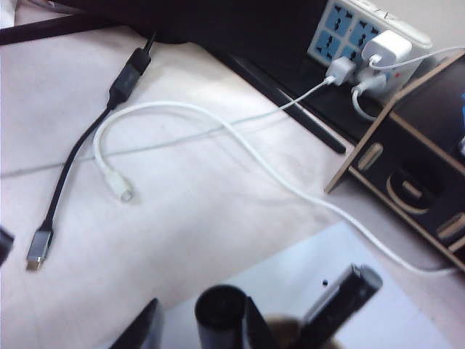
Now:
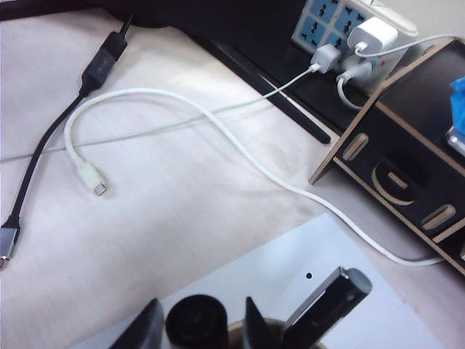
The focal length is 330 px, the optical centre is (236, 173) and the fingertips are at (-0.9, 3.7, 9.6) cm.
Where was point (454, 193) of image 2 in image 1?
out of view
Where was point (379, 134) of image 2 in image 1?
[394, 144]
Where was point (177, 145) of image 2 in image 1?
[198, 156]
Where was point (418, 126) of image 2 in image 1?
[431, 136]
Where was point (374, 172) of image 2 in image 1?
[389, 181]
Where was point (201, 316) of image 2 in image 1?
[226, 303]
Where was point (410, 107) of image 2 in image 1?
[424, 118]
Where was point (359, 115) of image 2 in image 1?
[373, 126]
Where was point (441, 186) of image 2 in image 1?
[455, 194]
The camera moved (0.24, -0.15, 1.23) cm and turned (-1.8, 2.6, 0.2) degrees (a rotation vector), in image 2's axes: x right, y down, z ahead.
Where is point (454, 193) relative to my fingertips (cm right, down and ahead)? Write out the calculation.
Same point in image 1: out of view, so can't triangulate
Estimated depth ≈ 23.6 cm
Right of the camera = (x - centre x) × depth / focal length = (454 - 236) × 23.6 / 330 = 15.6 cm
Down from the camera = (y - centre y) × depth / focal length = (193 - 173) × 23.6 / 330 = 1.4 cm
Offset = (right, down, depth) - fingertips = (15.6, 1.4, 23.6) - (-0.9, 3.7, 9.6) = (16.5, -2.3, 14.0) cm
Would closing now pinch that exact spot? no
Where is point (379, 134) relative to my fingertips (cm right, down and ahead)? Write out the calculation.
Same point in image 1: (394, 144)
Lens distortion: small
With the camera's turn undone = (394, 144) rotated by (1.8, -2.6, -0.2) degrees = (376, 134)
Parallax in x = 376 - 379 = -3 px, too small to triangulate
Estimated depth ≈ 25.4 cm
Right of the camera = (x - centre x) × depth / focal length = (379 - 236) × 25.4 / 330 = 11.0 cm
Down from the camera = (y - centre y) × depth / focal length = (134 - 173) × 25.4 / 330 = -3.0 cm
Offset = (right, down, depth) - fingertips = (11.0, -3.0, 25.4) - (-0.9, 3.7, 9.6) = (11.9, -6.7, 15.8) cm
Would closing now pinch that exact spot? no
